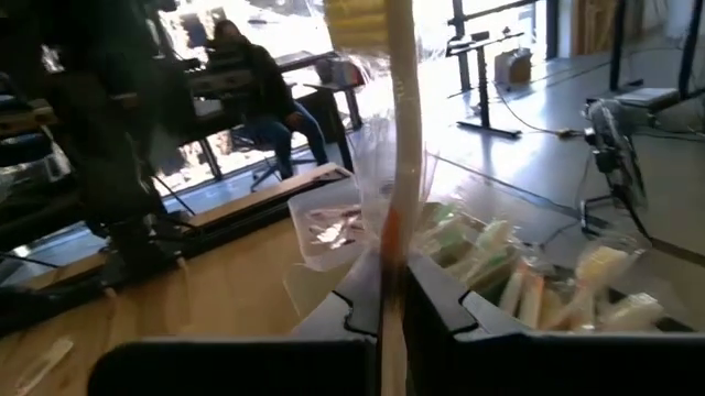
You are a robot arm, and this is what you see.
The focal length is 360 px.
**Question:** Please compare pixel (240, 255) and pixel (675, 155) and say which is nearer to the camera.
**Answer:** pixel (240, 255)

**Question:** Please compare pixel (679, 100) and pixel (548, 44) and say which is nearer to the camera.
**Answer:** pixel (679, 100)

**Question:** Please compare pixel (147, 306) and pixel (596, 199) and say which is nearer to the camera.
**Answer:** pixel (147, 306)

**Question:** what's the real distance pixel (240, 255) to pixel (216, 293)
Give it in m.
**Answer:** about 0.08 m

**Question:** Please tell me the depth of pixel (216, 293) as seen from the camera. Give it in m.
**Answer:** about 0.49 m

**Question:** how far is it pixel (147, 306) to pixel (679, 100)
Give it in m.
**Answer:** about 3.50 m

